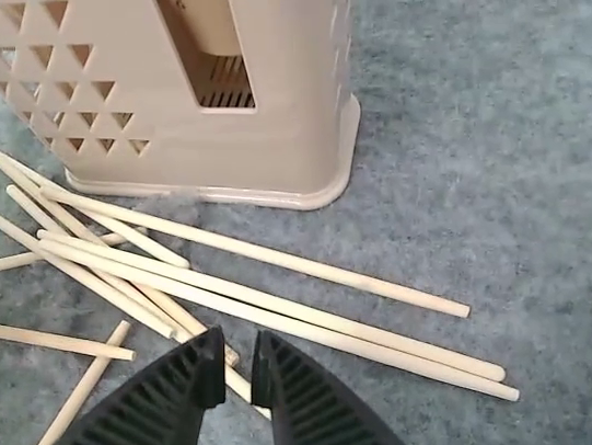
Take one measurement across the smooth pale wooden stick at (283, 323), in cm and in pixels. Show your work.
True size: about 20.1 cm
Endpoints: (42, 247), (518, 397)
Size in pixels = sqrt((518 - 42)^2 + (397 - 247)^2) = 499 px
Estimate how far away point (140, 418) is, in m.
0.096
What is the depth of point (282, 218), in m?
0.214
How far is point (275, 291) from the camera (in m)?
0.198
